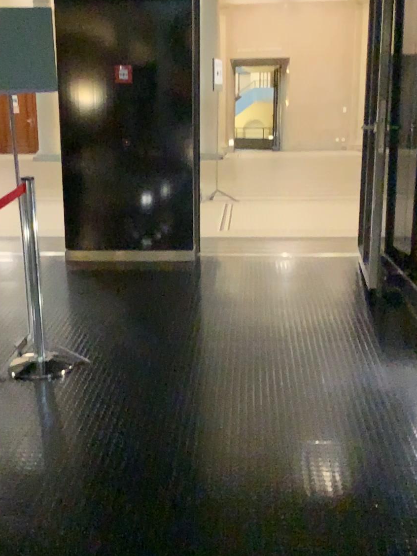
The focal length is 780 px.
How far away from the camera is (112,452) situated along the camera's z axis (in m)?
3.16

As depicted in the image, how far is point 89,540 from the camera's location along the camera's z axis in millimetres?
2617

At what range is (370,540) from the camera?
2.61 metres

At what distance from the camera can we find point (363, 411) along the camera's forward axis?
3.58 m

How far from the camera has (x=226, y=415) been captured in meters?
3.56

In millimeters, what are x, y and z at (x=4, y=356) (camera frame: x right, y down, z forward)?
(-1071, 412, 4070)

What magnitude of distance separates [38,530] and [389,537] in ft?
3.88

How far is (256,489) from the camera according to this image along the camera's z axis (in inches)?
116

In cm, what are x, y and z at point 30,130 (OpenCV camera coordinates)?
(-90, -74, 391)

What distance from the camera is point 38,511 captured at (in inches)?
109

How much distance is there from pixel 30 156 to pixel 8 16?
0.69 metres

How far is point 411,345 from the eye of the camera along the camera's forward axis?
166 inches

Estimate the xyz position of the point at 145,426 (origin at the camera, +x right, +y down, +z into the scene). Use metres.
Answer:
(-0.27, 0.64, 3.37)

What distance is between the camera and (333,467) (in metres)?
3.13
